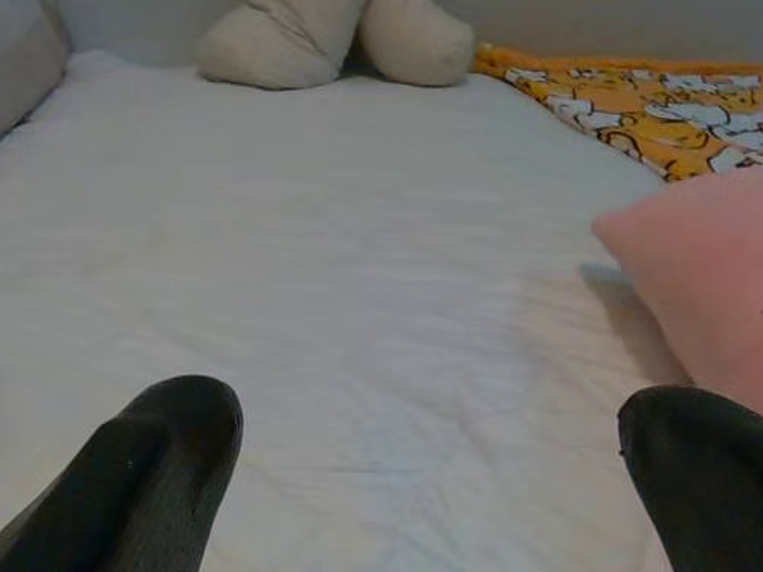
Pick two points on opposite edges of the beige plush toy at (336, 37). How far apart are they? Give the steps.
True span ~ 43.7 cm
Opposite edges: (203, 37), (473, 37)
Span in the image = 473 - 203 = 270 px
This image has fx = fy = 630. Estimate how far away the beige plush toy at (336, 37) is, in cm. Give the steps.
Depth = focal length * true span / span in the image = 630 * 43.7 / 270 = 102.0 cm
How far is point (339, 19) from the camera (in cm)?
97.8
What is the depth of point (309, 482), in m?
0.324
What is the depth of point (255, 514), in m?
0.302
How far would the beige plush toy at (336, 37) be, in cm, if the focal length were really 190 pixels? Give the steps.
Depth = focal length * true span / span in the image = 190 * 43.7 / 270 = 30.8 cm
